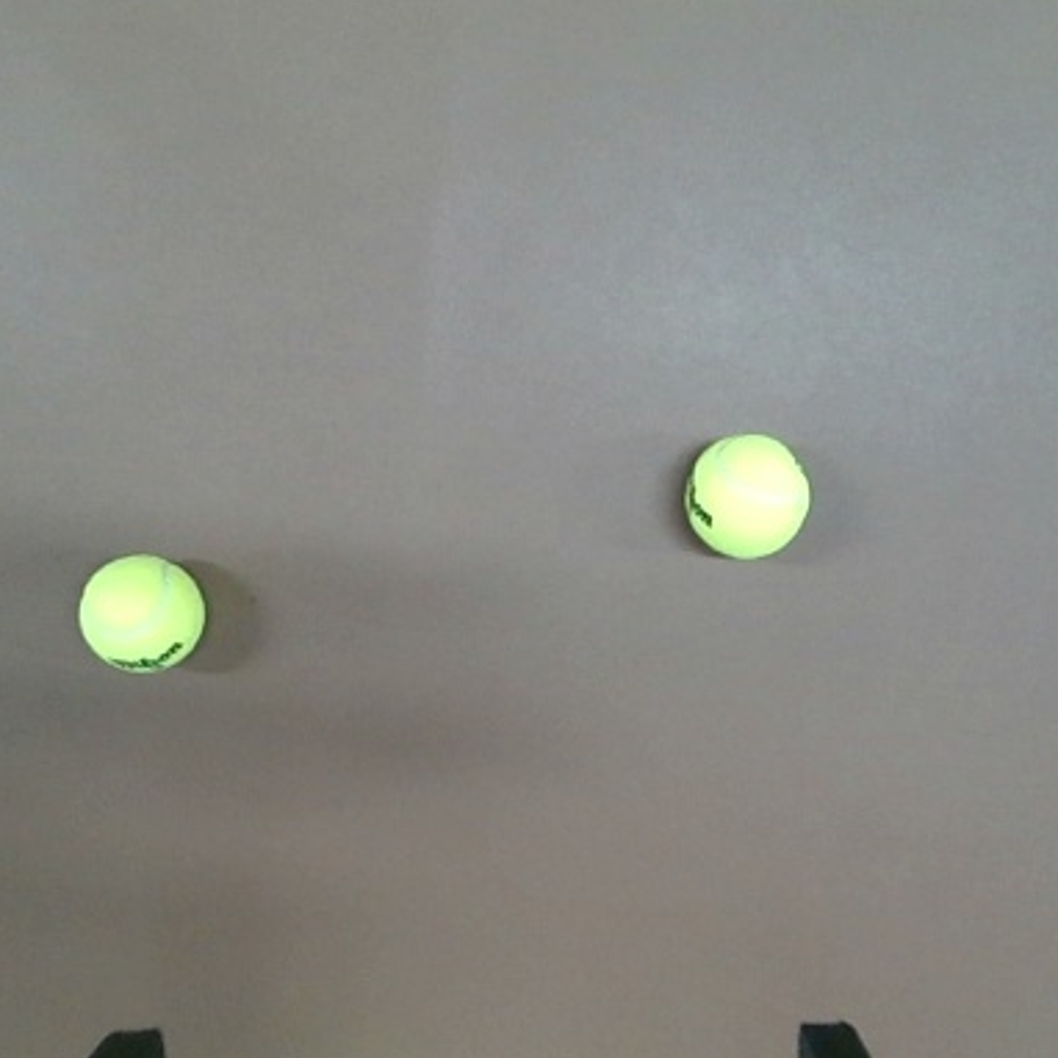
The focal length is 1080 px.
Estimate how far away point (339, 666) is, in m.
0.663
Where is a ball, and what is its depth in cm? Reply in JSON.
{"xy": [139, 602], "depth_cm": 59.3}
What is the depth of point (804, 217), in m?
0.597
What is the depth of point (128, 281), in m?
0.613
